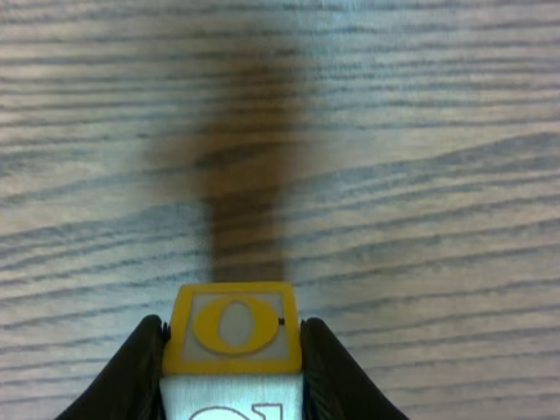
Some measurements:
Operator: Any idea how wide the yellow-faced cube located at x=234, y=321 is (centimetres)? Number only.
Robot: 2.7
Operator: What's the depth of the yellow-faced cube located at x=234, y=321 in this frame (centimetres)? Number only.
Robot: 8.9
